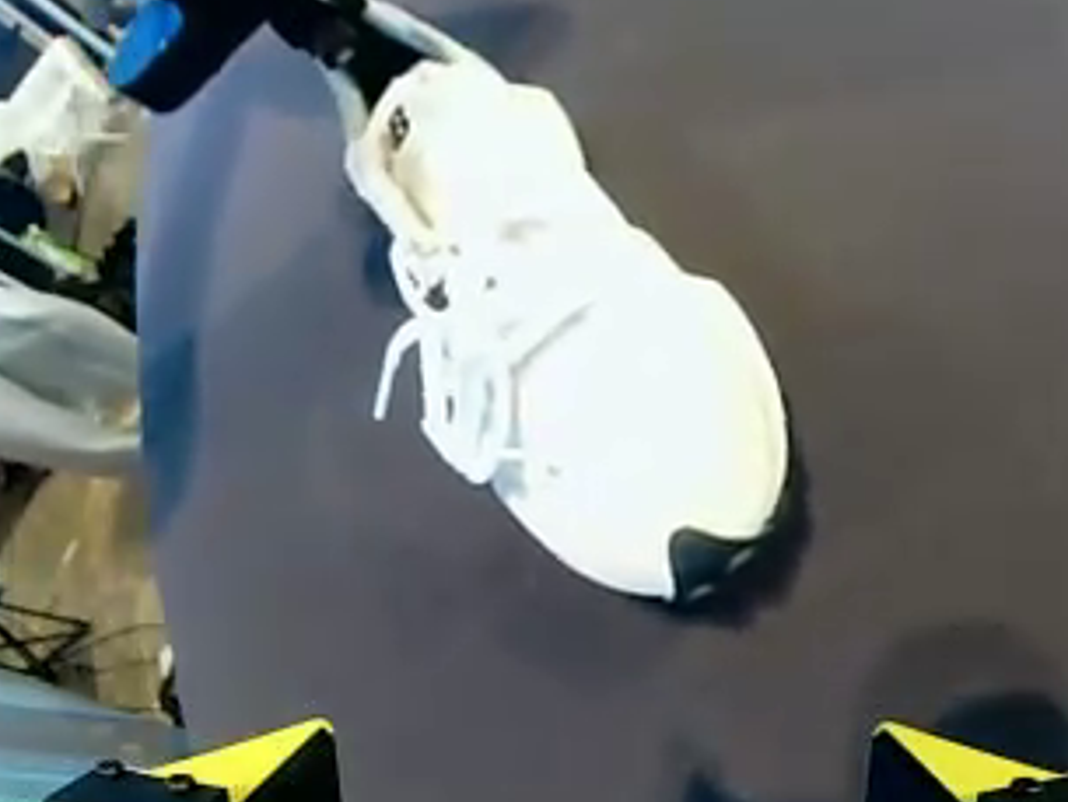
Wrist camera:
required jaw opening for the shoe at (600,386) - 0.098 m
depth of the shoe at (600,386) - 0.218 m
